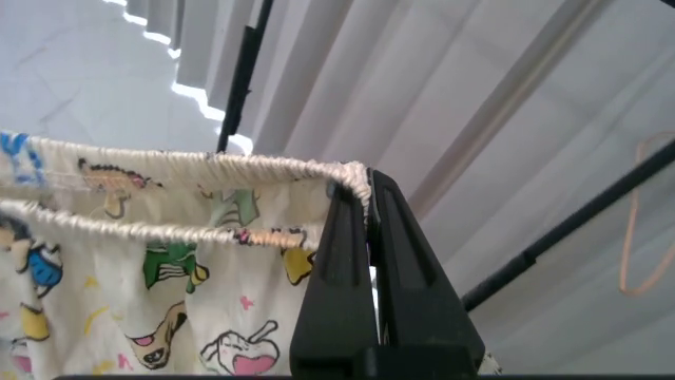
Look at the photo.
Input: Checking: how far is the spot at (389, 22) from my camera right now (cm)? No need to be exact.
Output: Roughly 101 cm
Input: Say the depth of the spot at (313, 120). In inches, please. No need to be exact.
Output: Roughly 52 in
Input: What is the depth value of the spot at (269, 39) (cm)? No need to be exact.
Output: Roughly 127 cm
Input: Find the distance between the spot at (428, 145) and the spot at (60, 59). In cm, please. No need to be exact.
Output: Roughly 156 cm
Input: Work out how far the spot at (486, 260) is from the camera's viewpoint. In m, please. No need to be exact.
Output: Roughly 1.06 m
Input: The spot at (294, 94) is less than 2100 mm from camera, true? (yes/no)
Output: Yes
